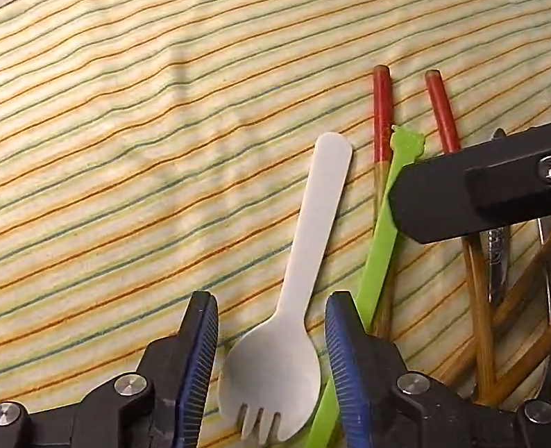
- distance camera to the spot at pixel <75, 143>: 14.6 cm
- distance camera to the spot at pixel <146, 283>: 13.7 cm
- distance camera to the spot at pixel <496, 102>: 17.8 cm
- distance camera to the spot at pixel <97, 62>: 15.5 cm
- distance camera to the spot at pixel <500, 437>: 6.4 cm
- distance camera to the spot at pixel <42, 57>: 15.4 cm
